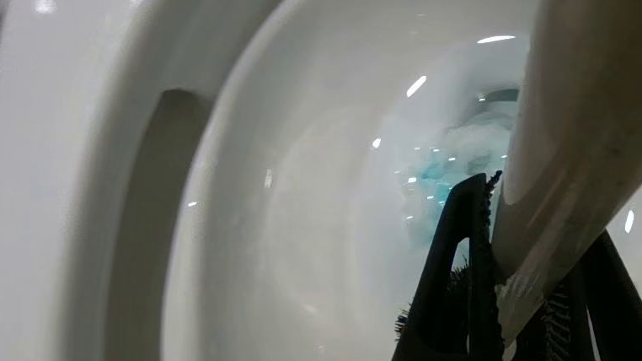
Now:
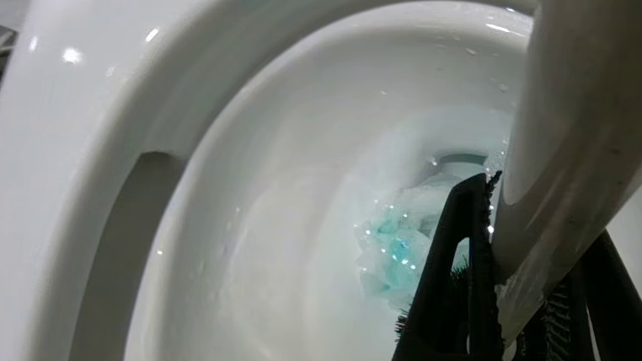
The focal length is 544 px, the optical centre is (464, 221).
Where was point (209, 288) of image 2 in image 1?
[247, 241]
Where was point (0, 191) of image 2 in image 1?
[13, 138]
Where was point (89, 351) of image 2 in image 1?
[125, 311]
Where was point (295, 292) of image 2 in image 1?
[337, 244]
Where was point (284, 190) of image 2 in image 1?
[320, 133]
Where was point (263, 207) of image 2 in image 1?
[299, 152]
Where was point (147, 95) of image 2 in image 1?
[164, 21]
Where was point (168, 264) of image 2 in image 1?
[202, 216]
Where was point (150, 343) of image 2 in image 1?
[189, 301]
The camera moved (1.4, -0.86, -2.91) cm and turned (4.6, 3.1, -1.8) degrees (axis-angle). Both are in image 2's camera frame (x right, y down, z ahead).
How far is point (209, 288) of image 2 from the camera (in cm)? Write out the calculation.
Match in image 1: (247, 241)
Lens distortion: small
Without the rotation = (247, 241) rotated by (-4.6, -3.1, 1.8) degrees = (209, 278)
Parallax in y = 278 − 288 = -10 px
Pixels from centre = 278 − 221 = 57 px
Depth = (focal length × move down − pixels from centre × move ahead) ÷ parallax = (544 × (-0.86) − 57 × (-2.91)) ÷ (-10) = (-467.84 − (-165.87)) ÷ (-10) = -301.97 ÷ (-10) = 30.2 cm
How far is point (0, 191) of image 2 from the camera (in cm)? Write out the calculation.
Match in image 1: (13, 138)
Lens distortion: too large to triangulate
Depth by eye ≈ 21.9 cm
